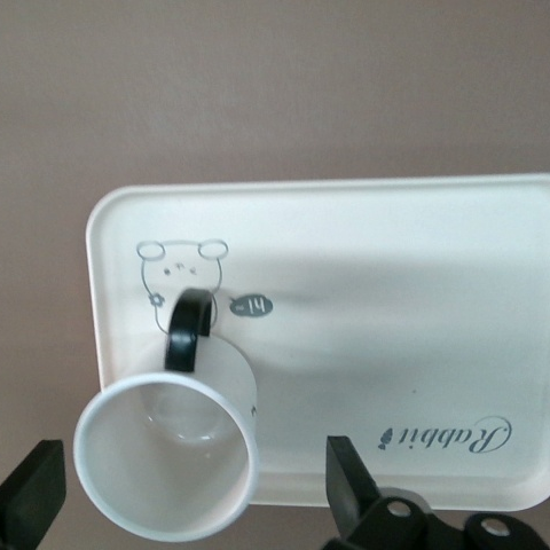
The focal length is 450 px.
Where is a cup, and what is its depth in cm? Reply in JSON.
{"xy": [167, 461], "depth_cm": 29.5}
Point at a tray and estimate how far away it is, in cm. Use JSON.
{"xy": [403, 315], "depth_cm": 28.8}
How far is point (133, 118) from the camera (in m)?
0.280
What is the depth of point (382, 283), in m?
0.286
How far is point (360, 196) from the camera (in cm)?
27.6
